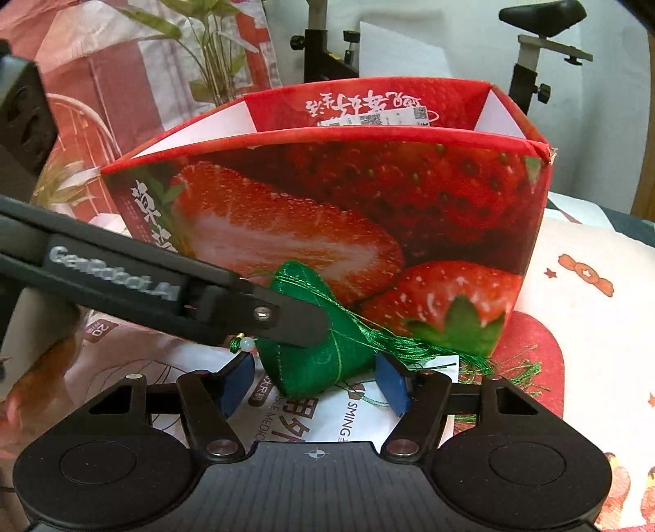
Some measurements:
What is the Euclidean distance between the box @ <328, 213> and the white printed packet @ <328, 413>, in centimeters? 9.5 cm
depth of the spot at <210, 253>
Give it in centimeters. 20.5 cm
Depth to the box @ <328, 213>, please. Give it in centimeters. 13.8 cm
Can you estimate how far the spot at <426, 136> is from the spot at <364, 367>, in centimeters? 10.4 cm
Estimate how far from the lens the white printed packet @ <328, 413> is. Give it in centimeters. 14.0 cm
